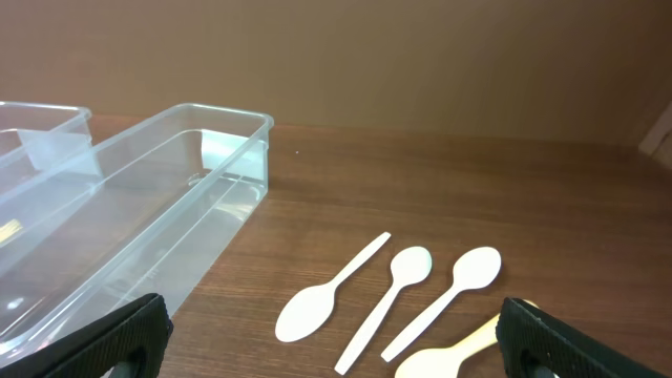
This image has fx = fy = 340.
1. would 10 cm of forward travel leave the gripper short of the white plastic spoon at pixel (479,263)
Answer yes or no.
Yes
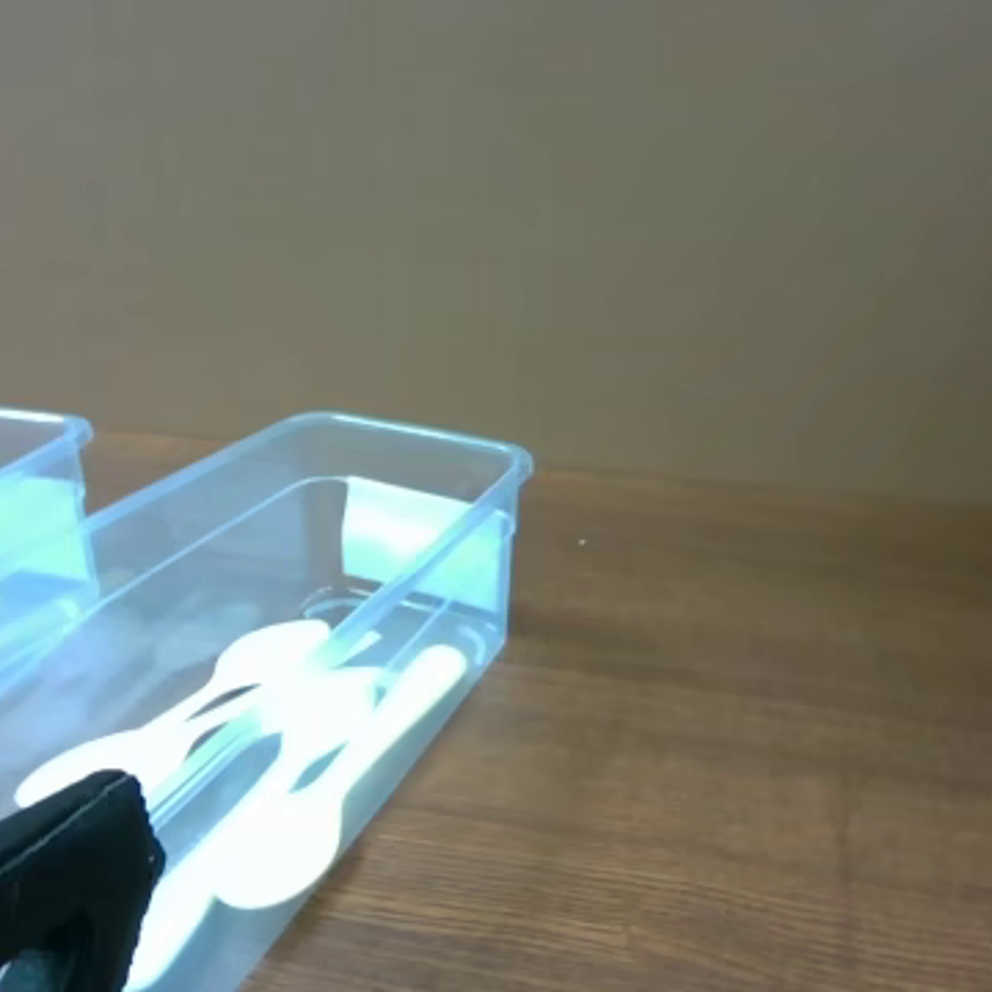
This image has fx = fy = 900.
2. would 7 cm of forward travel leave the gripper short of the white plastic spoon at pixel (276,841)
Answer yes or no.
Yes
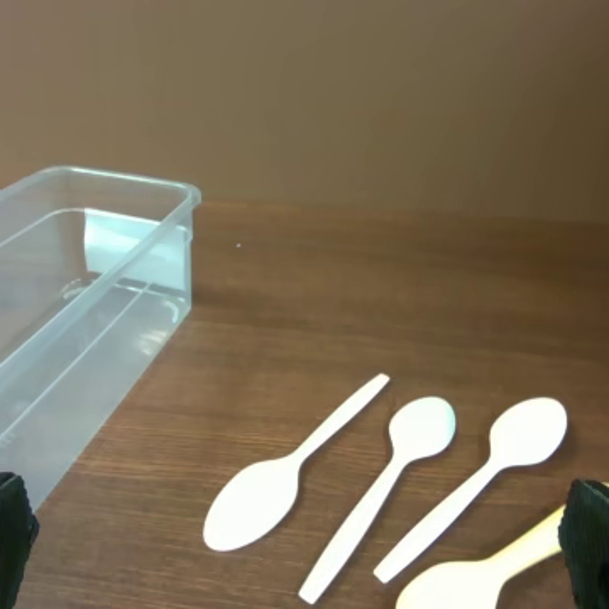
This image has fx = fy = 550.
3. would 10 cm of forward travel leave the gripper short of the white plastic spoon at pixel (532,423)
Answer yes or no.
Yes
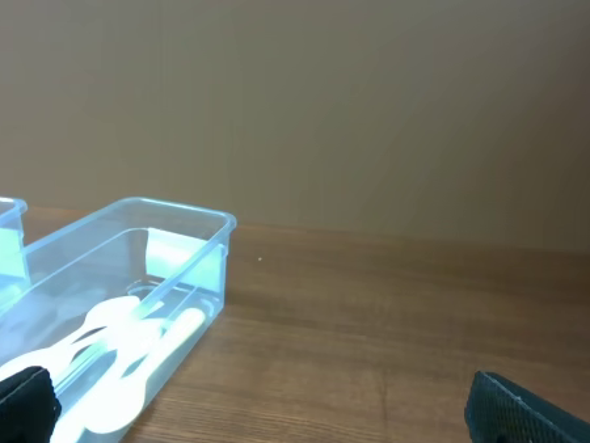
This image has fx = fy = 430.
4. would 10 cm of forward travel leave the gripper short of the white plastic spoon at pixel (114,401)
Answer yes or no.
Yes
